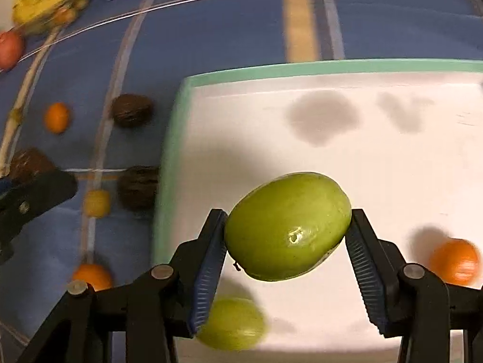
<question>In the image, is the green fruit at 289,223 up or down from the white tray at 429,145?</question>
<answer>down</answer>
<question>Is the green fruit at 289,223 too wide to fit in a gripper that opens to 3 inches?</question>
<answer>No.</answer>
<question>Considering only the image's vertical axis, to reach the small orange fruit at 453,262, which way does the white tray at 429,145 need to move?</question>
<answer>down</answer>
<question>As the image shows it, is the green fruit at 289,223 left or right of the white tray at 429,145?</question>
<answer>left</answer>
<question>When the green fruit at 289,223 is the comparison point, does the small orange fruit at 453,262 sit farther from the camera or closer to it?</question>
<answer>farther</answer>
<question>Horizontally in the image, is the green fruit at 289,223 on the left or the right of the small orange fruit at 453,262?</question>
<answer>left</answer>
<question>to bring the green fruit at 289,223 to the white tray at 429,145, closer to camera or farther from camera?</question>
<answer>farther</answer>
